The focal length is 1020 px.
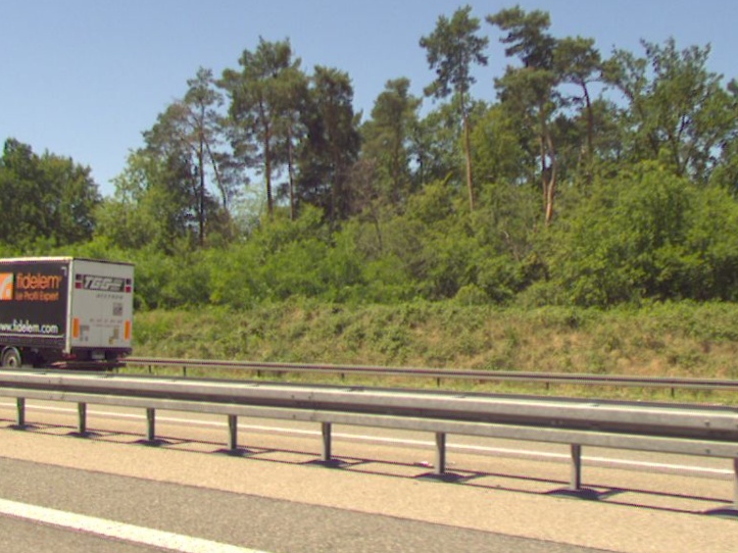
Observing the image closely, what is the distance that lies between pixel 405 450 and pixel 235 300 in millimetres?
39195

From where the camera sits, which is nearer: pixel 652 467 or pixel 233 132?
pixel 652 467

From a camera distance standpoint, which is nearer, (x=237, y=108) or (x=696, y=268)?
(x=696, y=268)

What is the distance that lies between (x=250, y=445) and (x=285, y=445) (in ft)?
1.58

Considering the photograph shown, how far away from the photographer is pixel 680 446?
7.61m

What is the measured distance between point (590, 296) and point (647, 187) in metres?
6.30

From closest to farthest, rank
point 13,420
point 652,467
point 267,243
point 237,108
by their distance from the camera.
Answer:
1. point 652,467
2. point 13,420
3. point 267,243
4. point 237,108

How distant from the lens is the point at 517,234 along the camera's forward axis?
58.5m

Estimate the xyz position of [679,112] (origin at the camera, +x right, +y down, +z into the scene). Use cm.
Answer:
(1942, -1004, 6630)

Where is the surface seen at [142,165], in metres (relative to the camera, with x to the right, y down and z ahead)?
(-16.08, -7.59, 71.16)

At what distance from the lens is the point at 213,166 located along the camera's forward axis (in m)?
68.1

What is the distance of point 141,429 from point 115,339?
55.8ft

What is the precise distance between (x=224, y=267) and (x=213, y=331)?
34.4ft

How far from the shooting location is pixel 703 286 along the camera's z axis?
49.3 metres

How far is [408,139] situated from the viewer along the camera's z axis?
258 ft

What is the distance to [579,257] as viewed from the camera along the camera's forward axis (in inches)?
1971

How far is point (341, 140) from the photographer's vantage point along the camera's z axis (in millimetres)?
68786

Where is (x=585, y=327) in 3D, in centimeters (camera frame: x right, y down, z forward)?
(805, 187, 3901)

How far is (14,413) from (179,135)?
56.4m

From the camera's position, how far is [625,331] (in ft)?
126

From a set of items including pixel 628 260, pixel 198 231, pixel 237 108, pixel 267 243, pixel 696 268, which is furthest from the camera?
pixel 198 231

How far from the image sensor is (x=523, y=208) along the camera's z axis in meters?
58.6

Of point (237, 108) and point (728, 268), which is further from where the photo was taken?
point (237, 108)
